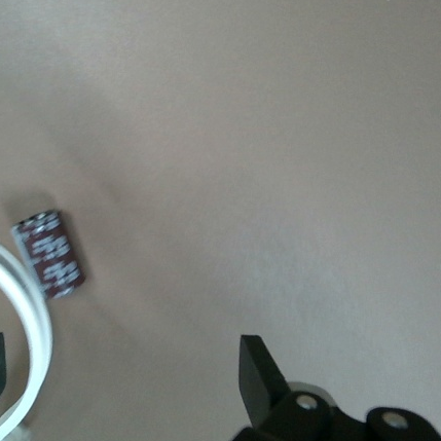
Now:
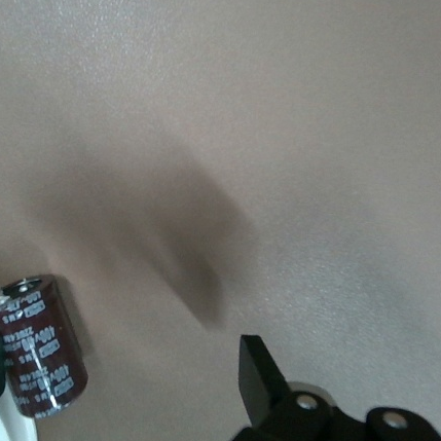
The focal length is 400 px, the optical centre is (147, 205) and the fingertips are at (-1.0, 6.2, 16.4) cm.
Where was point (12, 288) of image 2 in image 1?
[34, 217]
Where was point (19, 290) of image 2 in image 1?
[39, 217]
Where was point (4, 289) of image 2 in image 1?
[29, 218]
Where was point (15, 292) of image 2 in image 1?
[37, 218]
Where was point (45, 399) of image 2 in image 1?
[61, 284]
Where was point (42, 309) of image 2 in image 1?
[57, 225]
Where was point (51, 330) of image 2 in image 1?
[64, 238]
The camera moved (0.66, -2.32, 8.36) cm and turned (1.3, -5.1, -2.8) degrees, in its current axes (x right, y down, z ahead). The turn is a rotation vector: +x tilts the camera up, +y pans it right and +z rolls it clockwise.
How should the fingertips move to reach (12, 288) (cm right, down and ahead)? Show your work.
Match in image 1: (34, 217)
Lens distortion: small
With the camera's turn undone = (34, 217) rotated by (-1.3, 5.1, 2.8) degrees = (71, 221)
Parallax in y = 221 - 288 = -67 px
Pixels from centre = 221 - 205 = 16 px
Depth = (focal length * move down - pixels from centre * move ahead) / parallax = (400 * (-2.32) - 16 * 8.36) / (-67) = (-928 - 133.76) / (-67) = -1061.76 / (-67) = 15.8 cm
Right of the camera = (x - centre x) * depth / focal length = (12 - 147) * 15.8 / 400 = -5.3 cm
Down from the camera = (y - centre y) * depth / focal length = (288 - 205) * 15.8 / 400 = 3.3 cm
From the fingertips = (right, down, depth) - fingertips = (-5.3, 3.3, 15.8) - (-1.0, 6.2, 16.4) = (-4.3, -2.9, -0.6) cm
Between the fingers? no
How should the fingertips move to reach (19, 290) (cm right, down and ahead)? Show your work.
Match in image 1: (39, 217)
Lens distortion: small
With the camera's turn undone = (39, 217) rotated by (-1.3, 5.1, 2.8) degrees = (76, 221)
Parallax in y = 221 - 290 = -69 px
Pixels from centre = 221 - 205 = 16 px
Depth = (focal length * move down - pixels from centre * move ahead) / parallax = (400 * (-2.32) - 16 * 8.36) / (-69) = (-928 - 133.76) / (-69) = -1061.76 / (-69) = 15.4 cm
Right of the camera = (x - centre x) * depth / focal length = (19 - 147) * 15.4 / 400 = -4.9 cm
Down from the camera = (y - centre y) * depth / focal length = (290 - 205) * 15.4 / 400 = 3.3 cm
From the fingertips = (right, down, depth) - fingertips = (-4.9, 3.3, 15.4) - (-1.0, 6.2, 16.4) = (-3.9, -2.9, -1.0) cm
Between the fingers? no
